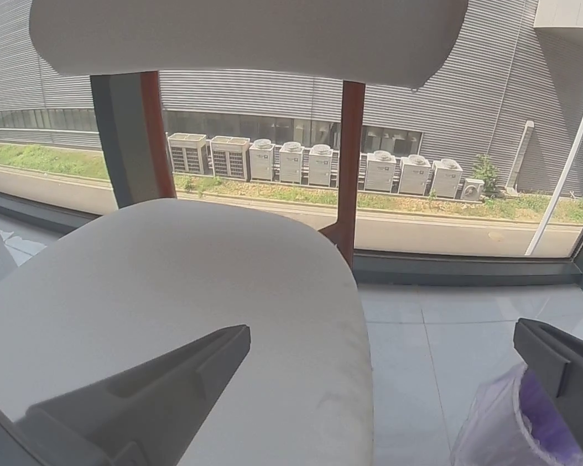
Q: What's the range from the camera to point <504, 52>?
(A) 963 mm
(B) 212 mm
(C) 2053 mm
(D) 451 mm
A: D
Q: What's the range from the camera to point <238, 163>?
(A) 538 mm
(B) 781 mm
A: B
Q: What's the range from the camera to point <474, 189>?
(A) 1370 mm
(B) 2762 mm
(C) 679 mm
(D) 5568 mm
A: C
